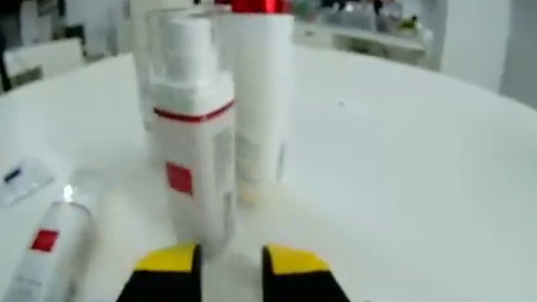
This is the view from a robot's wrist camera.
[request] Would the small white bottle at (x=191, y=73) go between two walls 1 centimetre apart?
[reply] no
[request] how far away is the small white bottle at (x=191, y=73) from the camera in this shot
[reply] 8.9 centimetres
